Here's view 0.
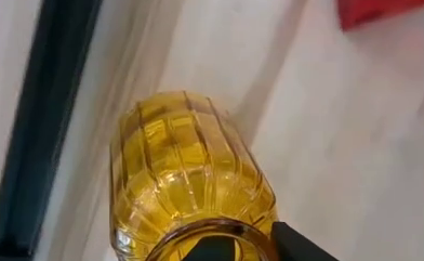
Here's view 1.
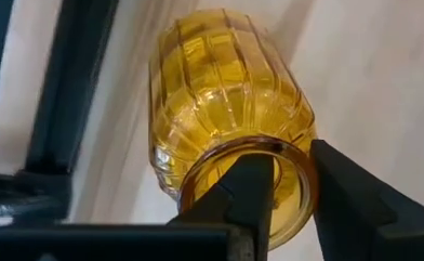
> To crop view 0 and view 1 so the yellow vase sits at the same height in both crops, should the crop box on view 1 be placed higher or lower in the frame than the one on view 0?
higher
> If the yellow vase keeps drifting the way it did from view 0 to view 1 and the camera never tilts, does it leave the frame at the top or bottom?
top
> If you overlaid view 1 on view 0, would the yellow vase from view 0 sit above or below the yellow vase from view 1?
below
